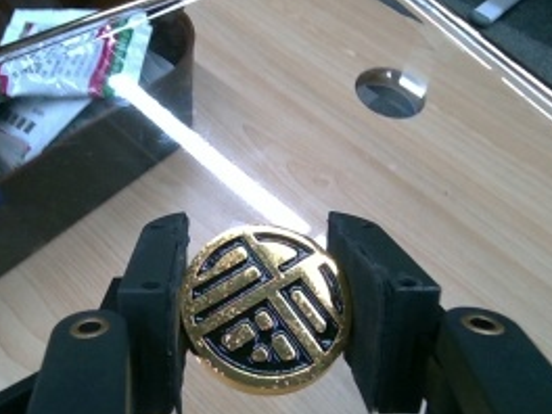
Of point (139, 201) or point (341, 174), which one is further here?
point (341, 174)

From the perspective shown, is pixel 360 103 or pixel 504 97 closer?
pixel 360 103

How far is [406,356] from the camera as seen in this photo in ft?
0.254

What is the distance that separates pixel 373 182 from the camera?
0.291 m

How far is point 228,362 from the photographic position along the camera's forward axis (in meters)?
0.082

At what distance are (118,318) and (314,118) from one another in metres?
0.262

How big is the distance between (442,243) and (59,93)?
0.745 ft

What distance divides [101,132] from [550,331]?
0.255 metres

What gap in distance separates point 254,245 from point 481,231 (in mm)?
229

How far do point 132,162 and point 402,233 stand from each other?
0.161 m

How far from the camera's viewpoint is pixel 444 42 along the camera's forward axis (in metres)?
0.376

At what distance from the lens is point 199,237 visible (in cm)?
25.1

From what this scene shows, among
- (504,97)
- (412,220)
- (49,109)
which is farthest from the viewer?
(504,97)

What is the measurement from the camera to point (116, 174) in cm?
24.4

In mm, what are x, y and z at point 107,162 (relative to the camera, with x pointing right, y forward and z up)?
(-89, 232, 24)

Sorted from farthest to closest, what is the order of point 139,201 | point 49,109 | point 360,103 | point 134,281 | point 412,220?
point 360,103 > point 412,220 > point 139,201 > point 49,109 > point 134,281

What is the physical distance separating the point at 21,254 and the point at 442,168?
0.256m

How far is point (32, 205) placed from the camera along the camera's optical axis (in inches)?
8.04

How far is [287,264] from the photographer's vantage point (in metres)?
0.093

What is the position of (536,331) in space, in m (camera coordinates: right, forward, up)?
(0.136, 0.256, -0.066)

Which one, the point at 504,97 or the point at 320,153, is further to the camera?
the point at 504,97

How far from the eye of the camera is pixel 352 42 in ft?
1.182

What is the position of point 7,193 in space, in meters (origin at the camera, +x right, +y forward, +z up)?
(-0.118, 0.187, 0.006)
